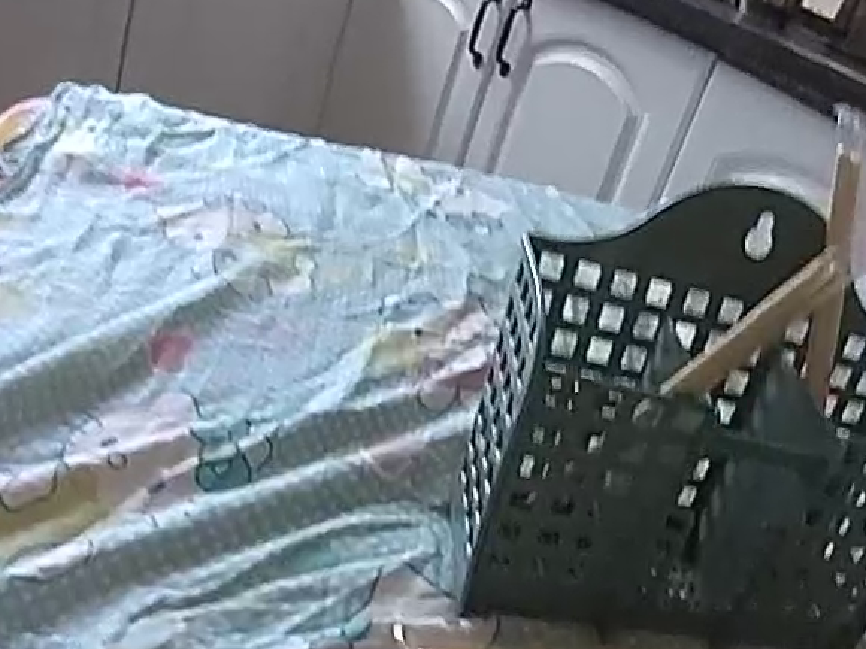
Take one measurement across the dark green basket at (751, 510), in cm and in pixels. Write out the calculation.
True size ≈ 17.4 cm
Opposite edges: (699, 634), (757, 188)
Size in pixels = √((757 - 699)² + (634 - 188)²) = 450 px
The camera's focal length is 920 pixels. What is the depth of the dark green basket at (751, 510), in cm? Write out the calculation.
Depth = focal length × true size / size in pixels = 920 × 17.4 / 450 = 35.6 cm
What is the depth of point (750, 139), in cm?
98.4
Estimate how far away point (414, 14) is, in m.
1.407
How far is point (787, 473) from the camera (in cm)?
31.3
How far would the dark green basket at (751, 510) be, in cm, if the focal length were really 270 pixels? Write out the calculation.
Depth = focal length × true size / size in pixels = 270 × 17.4 / 450 = 10.4 cm
